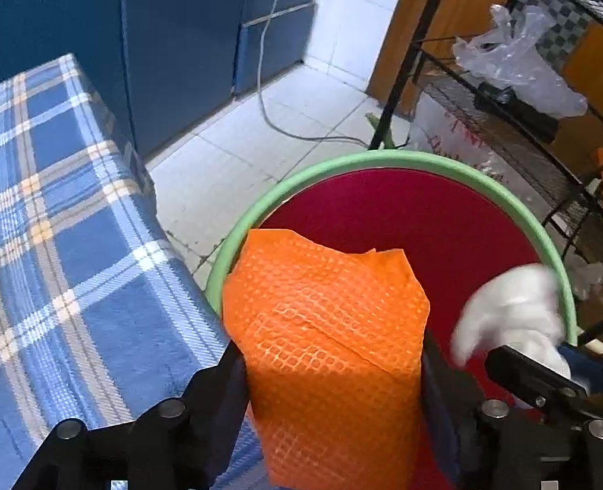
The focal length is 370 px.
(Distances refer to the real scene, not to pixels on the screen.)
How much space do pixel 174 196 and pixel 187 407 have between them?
0.870 m

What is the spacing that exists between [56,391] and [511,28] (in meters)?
0.602

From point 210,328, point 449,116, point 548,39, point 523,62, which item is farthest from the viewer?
point 548,39

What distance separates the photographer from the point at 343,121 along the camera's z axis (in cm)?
114.1

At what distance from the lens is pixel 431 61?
37.1 centimetres

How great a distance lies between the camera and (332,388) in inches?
3.92

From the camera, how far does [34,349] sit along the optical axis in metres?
0.126

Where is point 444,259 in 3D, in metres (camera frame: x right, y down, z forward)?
(0.126, 0.013, 0.308)

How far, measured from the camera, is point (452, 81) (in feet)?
1.330

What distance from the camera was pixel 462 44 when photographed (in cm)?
38.5

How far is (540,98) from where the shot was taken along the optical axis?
35.6 centimetres

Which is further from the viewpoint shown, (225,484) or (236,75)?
(236,75)

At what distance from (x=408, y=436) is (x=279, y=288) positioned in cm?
6.3

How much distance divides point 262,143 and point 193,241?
0.374 m

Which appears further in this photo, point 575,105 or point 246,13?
point 246,13

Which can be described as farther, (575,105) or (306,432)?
(575,105)

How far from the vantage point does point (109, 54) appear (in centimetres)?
58.1

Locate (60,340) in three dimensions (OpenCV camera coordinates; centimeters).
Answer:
(-10.6, 4.1, 13.1)

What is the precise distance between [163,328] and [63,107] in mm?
189

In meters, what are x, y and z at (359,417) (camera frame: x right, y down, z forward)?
(0.016, 0.051, 0.099)

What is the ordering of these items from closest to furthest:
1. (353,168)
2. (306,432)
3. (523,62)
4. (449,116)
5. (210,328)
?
(306,432) → (210,328) → (353,168) → (523,62) → (449,116)

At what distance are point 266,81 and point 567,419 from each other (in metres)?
1.263

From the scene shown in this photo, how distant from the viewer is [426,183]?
0.267 metres
